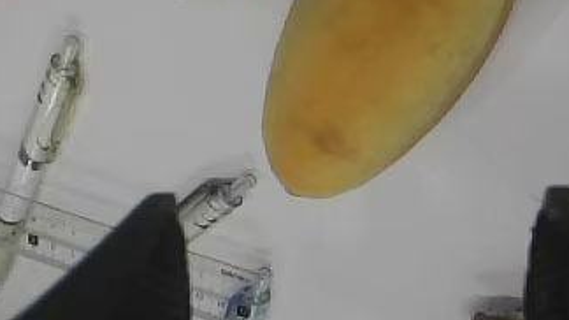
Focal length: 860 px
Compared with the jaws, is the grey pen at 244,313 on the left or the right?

From what I can see, left.

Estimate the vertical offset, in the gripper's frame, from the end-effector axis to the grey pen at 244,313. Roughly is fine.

It's 7 inches down in the gripper's frame.

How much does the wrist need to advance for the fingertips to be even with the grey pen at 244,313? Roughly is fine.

7 inches ahead.

